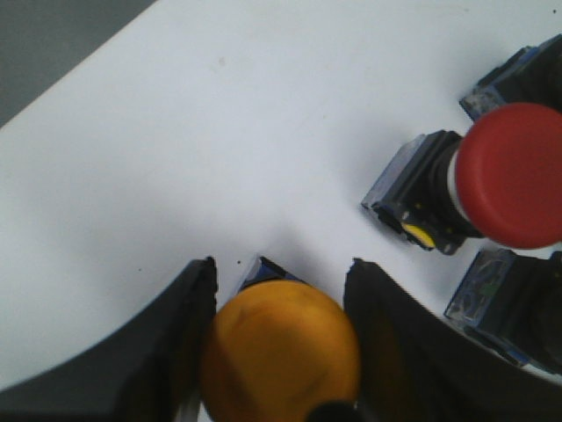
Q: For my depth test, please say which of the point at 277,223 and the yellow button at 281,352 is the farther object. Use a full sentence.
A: As for the point at 277,223 and the yellow button at 281,352, the farther away is the point at 277,223.
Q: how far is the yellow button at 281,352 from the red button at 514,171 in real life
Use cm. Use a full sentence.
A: Between the red button at 514,171 and the yellow button at 281,352, the distance is 7.3 centimetres.
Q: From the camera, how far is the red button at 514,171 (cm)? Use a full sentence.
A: Seen from the camera, the red button at 514,171 lies at a depth of 11.0 centimetres.
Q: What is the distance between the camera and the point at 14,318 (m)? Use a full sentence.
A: In camera coordinates, the point at 14,318 has a depth of 0.160 metres.
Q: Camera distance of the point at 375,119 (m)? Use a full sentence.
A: The distance from the camera to the point at 375,119 is 0.186 metres.
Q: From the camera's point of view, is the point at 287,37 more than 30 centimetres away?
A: no
